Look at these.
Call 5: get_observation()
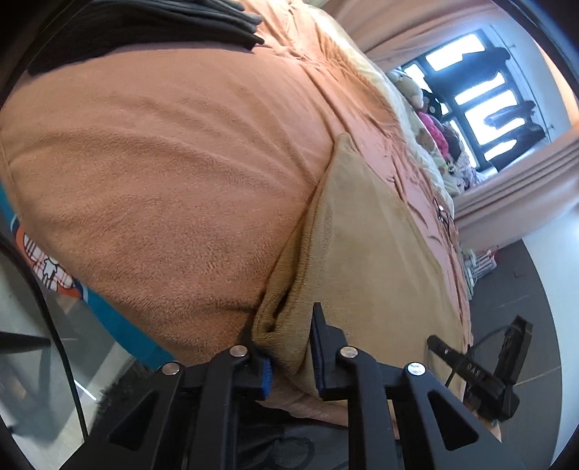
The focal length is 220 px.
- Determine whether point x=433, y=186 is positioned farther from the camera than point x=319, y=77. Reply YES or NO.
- YES
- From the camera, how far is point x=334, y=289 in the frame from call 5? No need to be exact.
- 0.15 m
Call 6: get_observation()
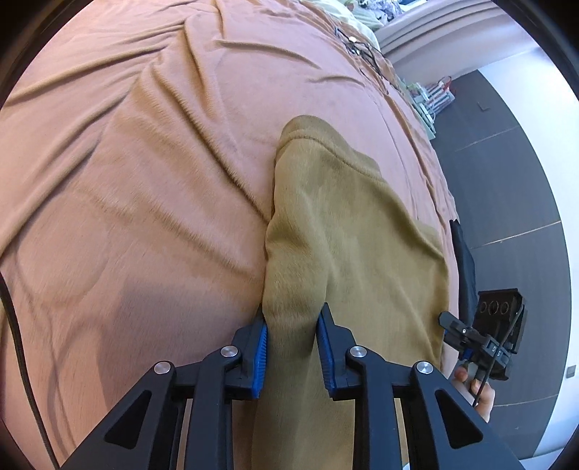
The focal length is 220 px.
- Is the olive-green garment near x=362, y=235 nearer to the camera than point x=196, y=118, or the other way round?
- point x=196, y=118
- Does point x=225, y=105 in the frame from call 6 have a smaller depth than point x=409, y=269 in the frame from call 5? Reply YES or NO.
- YES
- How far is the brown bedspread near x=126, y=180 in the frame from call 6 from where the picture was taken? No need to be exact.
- 0.08 m
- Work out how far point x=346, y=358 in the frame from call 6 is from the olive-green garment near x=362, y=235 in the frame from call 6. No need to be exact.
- 0.11 m
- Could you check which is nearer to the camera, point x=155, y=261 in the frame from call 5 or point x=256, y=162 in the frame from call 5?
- point x=155, y=261 in the frame from call 5
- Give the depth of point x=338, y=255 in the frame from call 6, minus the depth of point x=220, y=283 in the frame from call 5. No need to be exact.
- 0.04 m
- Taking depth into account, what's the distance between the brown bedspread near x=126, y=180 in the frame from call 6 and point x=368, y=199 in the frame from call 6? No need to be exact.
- 0.17 m
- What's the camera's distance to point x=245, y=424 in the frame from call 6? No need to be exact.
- 0.09 m
